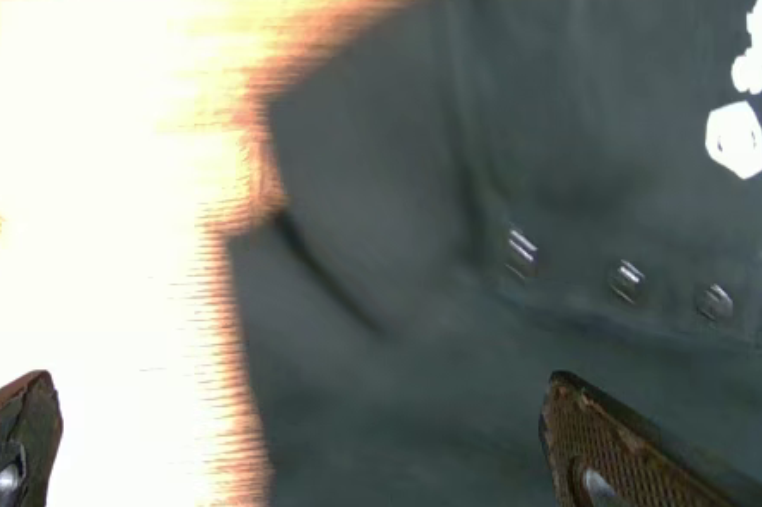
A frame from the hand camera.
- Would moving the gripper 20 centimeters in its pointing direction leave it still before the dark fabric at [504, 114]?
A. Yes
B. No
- B
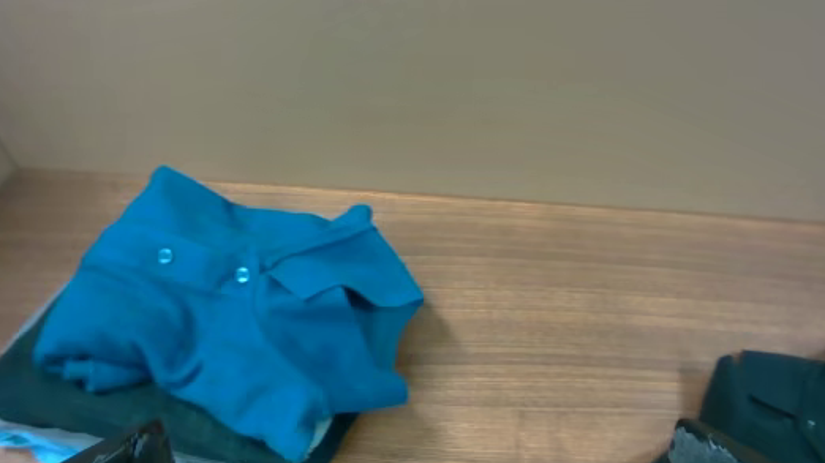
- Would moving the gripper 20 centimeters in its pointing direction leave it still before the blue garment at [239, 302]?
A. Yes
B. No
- A
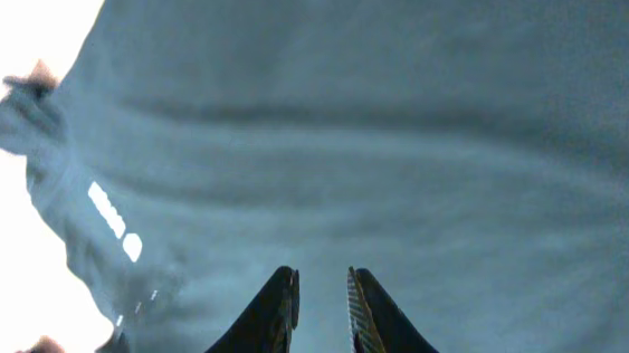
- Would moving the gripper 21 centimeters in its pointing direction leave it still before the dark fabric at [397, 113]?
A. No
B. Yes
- A
